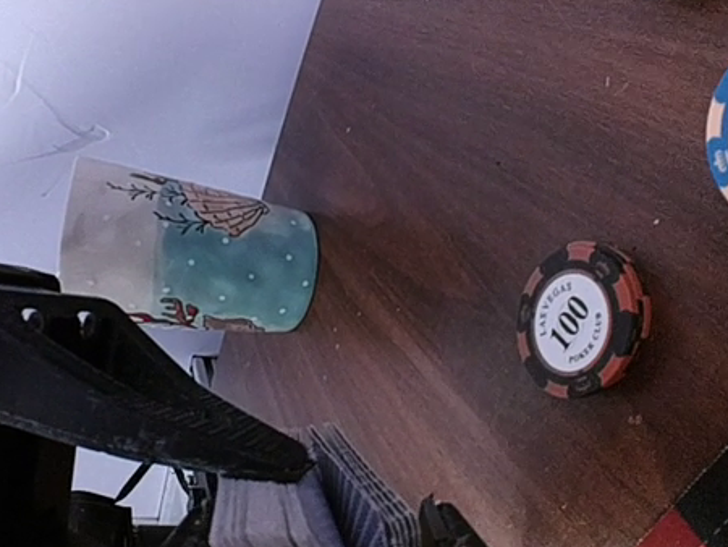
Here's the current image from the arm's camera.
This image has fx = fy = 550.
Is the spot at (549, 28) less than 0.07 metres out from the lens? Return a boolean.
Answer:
False
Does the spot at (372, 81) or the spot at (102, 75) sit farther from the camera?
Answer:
spot at (102, 75)
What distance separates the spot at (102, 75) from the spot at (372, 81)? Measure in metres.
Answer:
0.24
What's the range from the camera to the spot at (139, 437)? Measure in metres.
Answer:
0.09
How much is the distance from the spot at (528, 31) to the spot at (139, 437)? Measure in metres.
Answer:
0.17
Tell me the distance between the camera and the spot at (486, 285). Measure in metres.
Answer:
0.18
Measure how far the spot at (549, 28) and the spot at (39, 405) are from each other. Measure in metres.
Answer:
0.18
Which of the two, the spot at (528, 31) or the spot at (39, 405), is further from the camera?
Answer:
spot at (528, 31)
